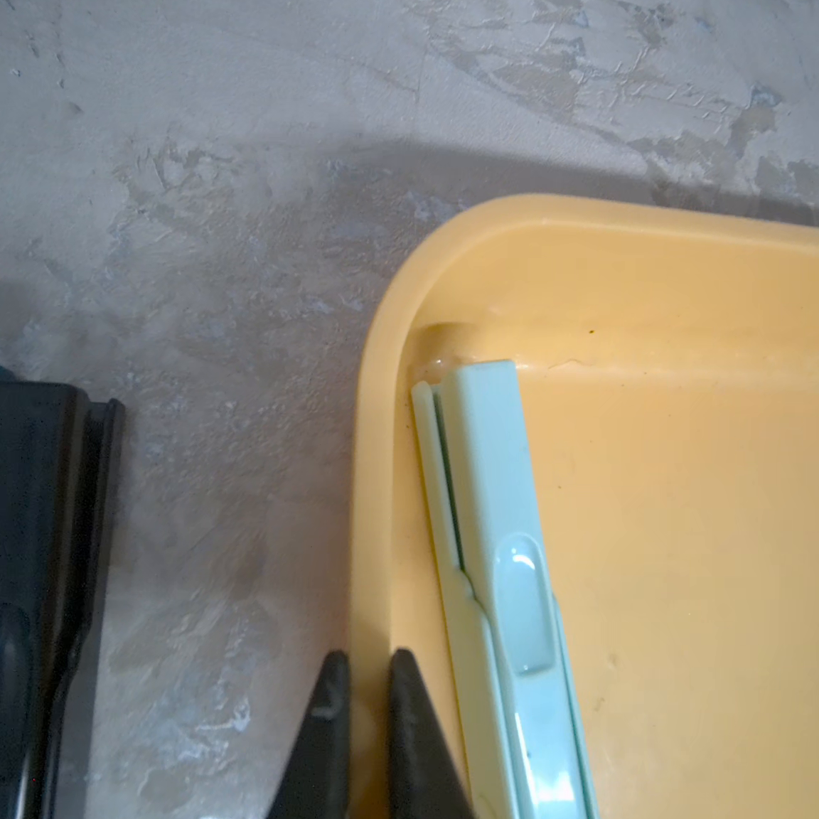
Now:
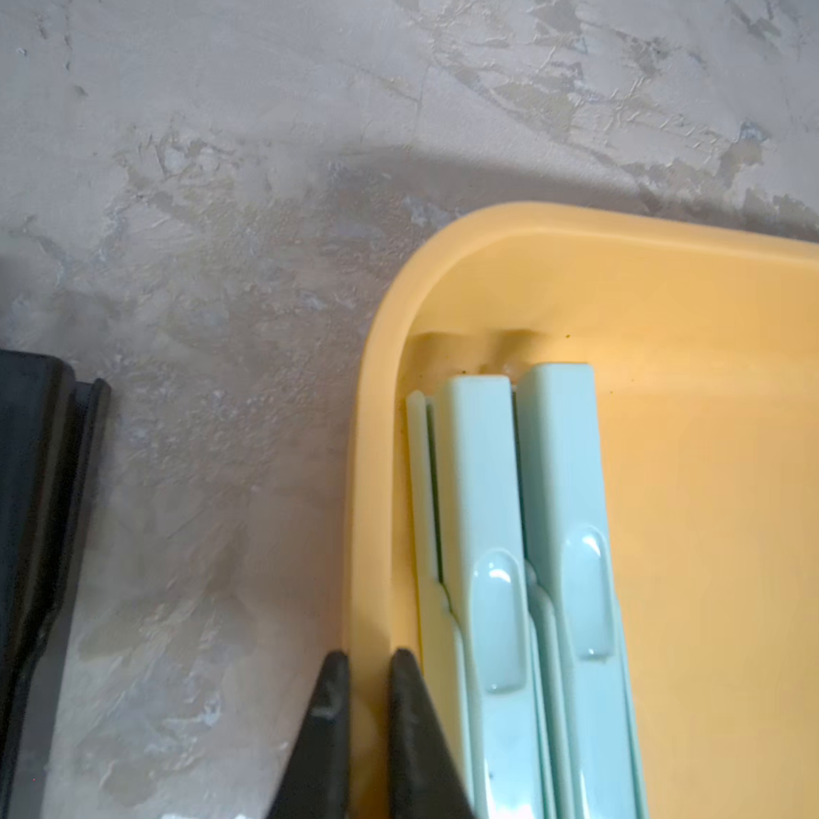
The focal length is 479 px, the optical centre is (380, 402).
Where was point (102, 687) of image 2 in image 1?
[134, 698]
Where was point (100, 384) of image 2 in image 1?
[114, 404]
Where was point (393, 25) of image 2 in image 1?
[386, 14]
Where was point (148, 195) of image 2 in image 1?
[150, 209]
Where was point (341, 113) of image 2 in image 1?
[338, 110]
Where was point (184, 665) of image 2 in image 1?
[212, 674]
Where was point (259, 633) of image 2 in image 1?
[283, 638]
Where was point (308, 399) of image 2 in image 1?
[320, 404]
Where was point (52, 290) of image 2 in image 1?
[61, 312]
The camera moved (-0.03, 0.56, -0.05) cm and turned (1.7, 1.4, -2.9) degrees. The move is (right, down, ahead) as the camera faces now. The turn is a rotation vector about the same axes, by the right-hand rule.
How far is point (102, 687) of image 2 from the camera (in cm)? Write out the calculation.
Same point in image 1: (134, 698)
Lens distortion: small, but non-square pixels can throw off triangulation
Depth ≈ 13.4 cm
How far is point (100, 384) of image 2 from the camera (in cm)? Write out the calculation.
Same point in image 1: (114, 404)
Lens distortion: small
With the camera's turn undone = (114, 404) rotated by (-1.7, -1.4, 2.9) degrees = (98, 404)
Shift in y = 404 − 384 = 20 px
Pixels from centre = 404 − 402 = 2 px
Depth = (focal length × move down − pixels from centre × move ahead) / shift = (479 × 0.56 − 2 × (-0.05)) / 20 = (268.24 − (-0.1)) / 20 = 268.34 / 20 = 13.4 cm
